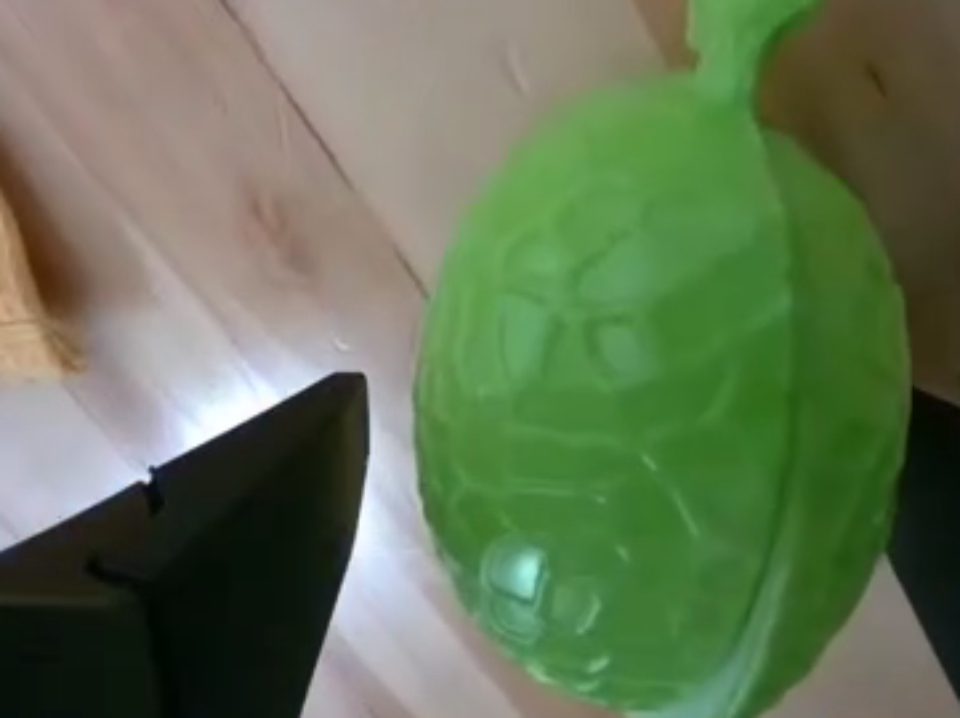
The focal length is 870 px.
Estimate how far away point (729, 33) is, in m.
0.07
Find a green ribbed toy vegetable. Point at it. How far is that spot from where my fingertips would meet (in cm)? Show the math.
Where the fingertips would meet: pixel (616, 406), depth ~ 11.0 cm
Green ribbed toy vegetable: pixel (663, 368), depth ~ 6.9 cm
Ahead = object depth - fingertip depth = 6.9 - 11.0 = -4.1 cm
Right of the fingertips ~ 0.0 cm
Down from the fingertips ~ -1.0 cm
Distance = sqrt(ahead**2 + right**2 + down**2) = sqrt((-4.1)**2 + 0.0**2 + (-1.0)**2) = 4.2 cm
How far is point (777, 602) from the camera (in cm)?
7.3
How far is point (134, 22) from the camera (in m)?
0.12
